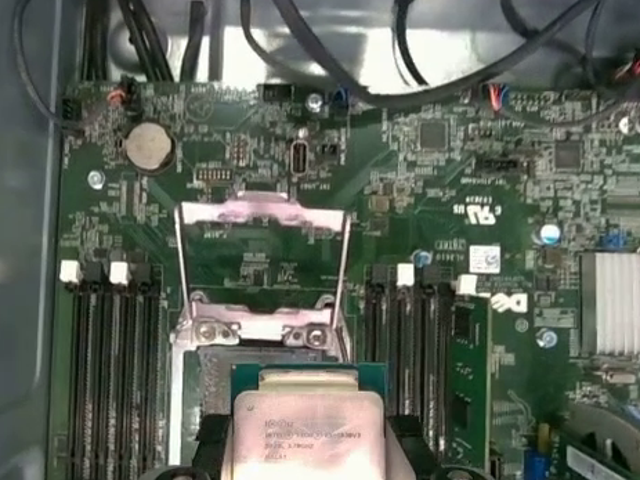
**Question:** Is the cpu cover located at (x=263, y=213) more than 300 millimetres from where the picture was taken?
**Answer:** No.

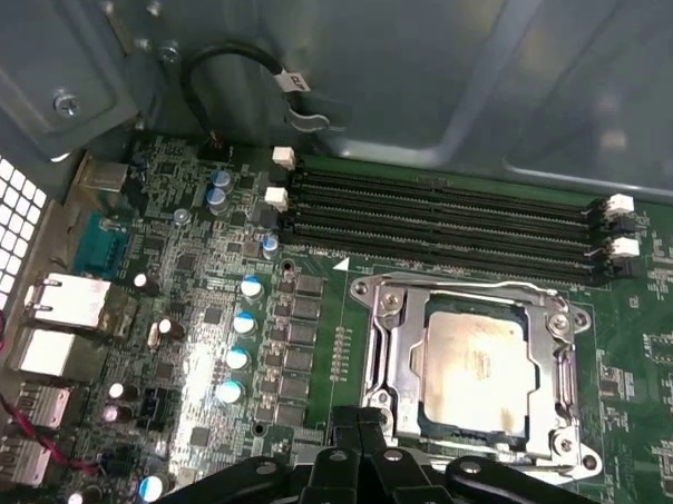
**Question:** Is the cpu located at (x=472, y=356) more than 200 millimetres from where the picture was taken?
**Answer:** No.

